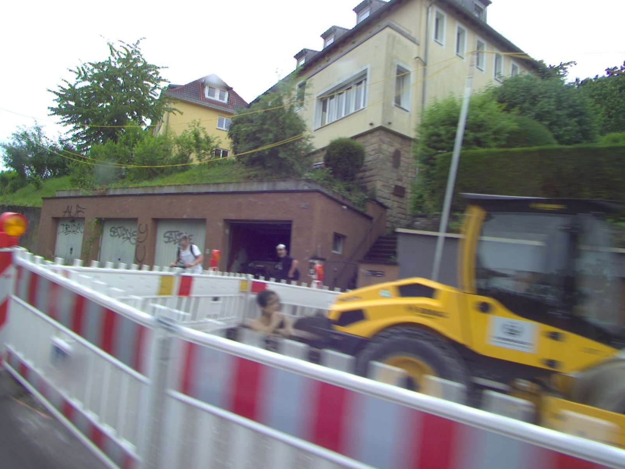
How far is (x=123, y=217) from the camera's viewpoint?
42.1 ft

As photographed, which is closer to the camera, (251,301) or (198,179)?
(251,301)

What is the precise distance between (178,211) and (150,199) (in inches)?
49.4

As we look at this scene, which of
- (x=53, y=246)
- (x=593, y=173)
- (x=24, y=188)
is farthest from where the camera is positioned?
(x=24, y=188)

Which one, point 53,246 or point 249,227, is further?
point 53,246

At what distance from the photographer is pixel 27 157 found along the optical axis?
22018 mm

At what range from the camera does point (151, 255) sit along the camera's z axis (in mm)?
12261

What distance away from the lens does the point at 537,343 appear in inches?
160

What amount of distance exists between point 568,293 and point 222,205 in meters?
8.93

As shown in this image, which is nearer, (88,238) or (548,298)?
(548,298)

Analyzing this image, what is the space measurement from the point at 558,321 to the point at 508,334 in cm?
47

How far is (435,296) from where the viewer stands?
458 cm

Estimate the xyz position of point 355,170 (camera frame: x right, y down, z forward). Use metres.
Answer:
(1.60, -2.32, 14.81)

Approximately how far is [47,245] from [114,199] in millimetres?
4202

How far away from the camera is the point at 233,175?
43.1 ft

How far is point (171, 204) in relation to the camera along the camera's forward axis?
12.0m

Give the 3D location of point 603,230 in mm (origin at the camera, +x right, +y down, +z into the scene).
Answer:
(2845, -33, 3949)

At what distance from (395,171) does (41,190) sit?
59.2 feet

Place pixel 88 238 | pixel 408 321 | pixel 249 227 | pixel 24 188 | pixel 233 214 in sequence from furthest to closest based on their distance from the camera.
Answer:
pixel 24 188, pixel 88 238, pixel 249 227, pixel 233 214, pixel 408 321

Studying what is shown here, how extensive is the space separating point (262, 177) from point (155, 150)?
236 inches

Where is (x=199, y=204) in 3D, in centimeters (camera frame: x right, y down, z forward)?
(-344, -86, 1151)

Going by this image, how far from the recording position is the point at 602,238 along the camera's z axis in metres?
3.73

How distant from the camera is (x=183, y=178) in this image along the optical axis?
14.3 m
